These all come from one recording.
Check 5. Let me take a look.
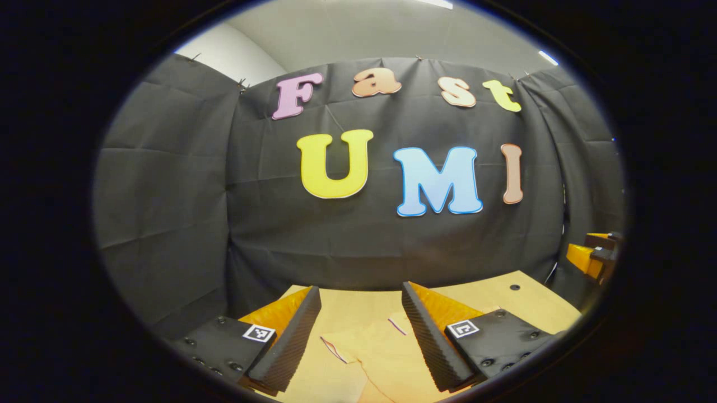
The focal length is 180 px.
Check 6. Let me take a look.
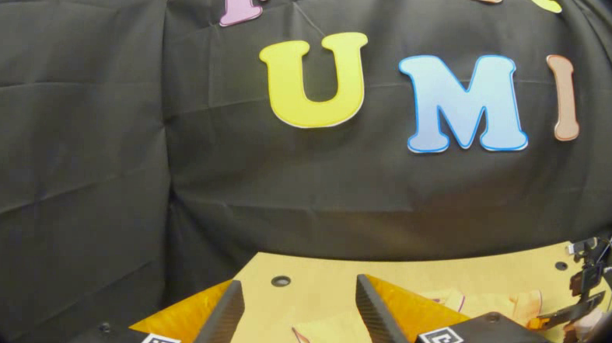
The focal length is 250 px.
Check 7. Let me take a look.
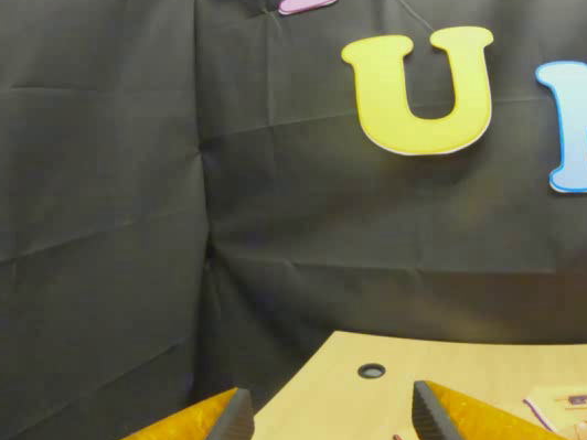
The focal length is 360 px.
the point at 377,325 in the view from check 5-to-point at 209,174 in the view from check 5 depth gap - 31 cm.
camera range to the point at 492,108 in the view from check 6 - 61 cm.
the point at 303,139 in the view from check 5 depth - 90 cm.
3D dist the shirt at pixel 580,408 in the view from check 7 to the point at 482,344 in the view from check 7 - 33 cm.
